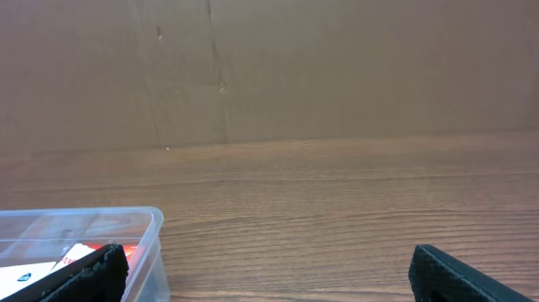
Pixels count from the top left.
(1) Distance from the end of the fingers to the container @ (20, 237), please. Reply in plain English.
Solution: Measured at the fingertips, my distance to the container is 32.2 cm.
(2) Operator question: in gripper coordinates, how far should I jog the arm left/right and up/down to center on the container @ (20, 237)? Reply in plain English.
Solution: Aligning the claw with the container @ (20, 237) in the end effector's frame takes 24.6 cm left and 13.0 cm down.
